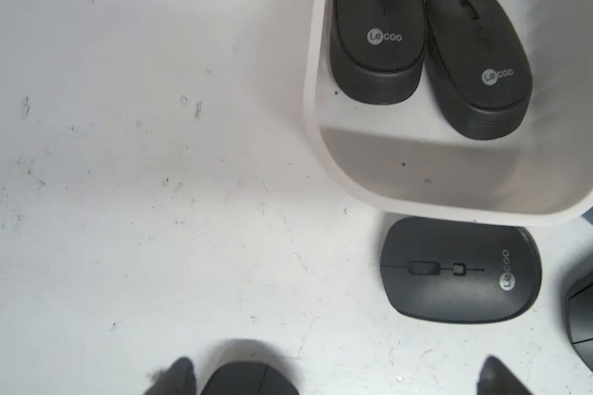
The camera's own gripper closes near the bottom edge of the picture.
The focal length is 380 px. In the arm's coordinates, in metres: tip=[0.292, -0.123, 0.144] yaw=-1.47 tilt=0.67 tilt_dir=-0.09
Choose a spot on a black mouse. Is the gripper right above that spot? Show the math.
Black mouse: at (461, 272)
Where the gripper would land: (300, 296)
Offset right in the picture ≈ 0.087 m
Offset up in the picture ≈ 0.013 m
Picture right, in the arm's axes = (cos(yaw), sin(yaw)) = (cos(-1.47), sin(-1.47)) = (0.101, -0.995)
Picture up, in the arm's axes = (-sin(yaw), cos(yaw)) = (0.995, 0.101)
Move = offset right × picture right + offset up × picture up = 0.087 × (0.101, -0.995) + 0.013 × (0.995, 0.101) = (0.022, -0.085) m
New position = tip + move = (0.292, -0.123) + (0.022, -0.085) = (0.314, -0.208) m
Length of the move = √(0.022² + (-0.085)²) = 0.088 m
Lined up (within 0.02 m)? 0.088 ≥ 0.02, so no
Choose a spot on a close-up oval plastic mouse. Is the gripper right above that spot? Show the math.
Close-up oval plastic mouse: at (476, 56)
Where the gripper would land: (300, 296)
Offset right in the picture ≈ 0.102 m
Offset up in the picture ≈ 0.131 m
Picture right, in the arm's axes = (cos(yaw), sin(yaw)) = (cos(-1.47), sin(-1.47)) = (0.101, -0.995)
Picture up, in the arm's axes = (-sin(yaw), cos(yaw)) = (0.995, 0.101)
Move = offset right × picture right + offset up × picture up = 0.102 × (0.101, -0.995) + 0.131 × (0.995, 0.101) = (0.141, -0.088) m
New position = tip + move = (0.292, -0.123) + (0.141, -0.088) = (0.433, -0.211) m
Length of the move = √(0.141² + (-0.088)²) = 0.166 m
Lined up (within 0.02 m)? 0.166 ≥ 0.02, so no
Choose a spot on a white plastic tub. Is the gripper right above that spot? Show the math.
White plastic tub: at (532, 177)
Where the gripper would land: (300, 296)
Offset right in the picture ≈ 0.142 m
Offset up in the picture ≈ 0.066 m
Picture right, in the arm's axes = (cos(yaw), sin(yaw)) = (cos(-1.47), sin(-1.47)) = (0.101, -0.995)
Picture up, in the arm's axes = (-sin(yaw), cos(yaw)) = (0.995, 0.101)
Move = offset right × picture right + offset up × picture up = 0.142 × (0.101, -0.995) + 0.066 × (0.995, 0.101) = (0.080, -0.135) m
New position = tip + move = (0.292, -0.123) + (0.080, -0.135) = (0.372, -0.258) m
Length of the move = √(0.080² + (-0.135)²) = 0.157 m
Lined up (within 0.02 m)? 0.157 ≥ 0.02, so no
